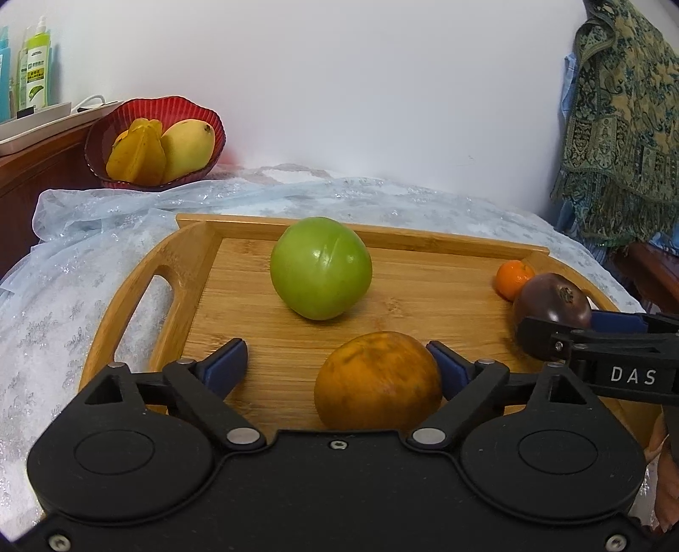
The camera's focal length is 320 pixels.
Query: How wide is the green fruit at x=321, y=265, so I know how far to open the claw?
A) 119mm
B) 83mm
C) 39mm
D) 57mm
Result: D
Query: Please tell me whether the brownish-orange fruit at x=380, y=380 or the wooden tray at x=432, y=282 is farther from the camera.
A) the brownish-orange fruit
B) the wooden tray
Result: B
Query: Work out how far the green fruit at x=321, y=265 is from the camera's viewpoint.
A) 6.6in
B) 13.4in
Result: A
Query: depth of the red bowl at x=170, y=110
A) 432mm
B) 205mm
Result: A
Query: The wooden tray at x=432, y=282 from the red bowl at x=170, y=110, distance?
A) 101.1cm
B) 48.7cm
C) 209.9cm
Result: B
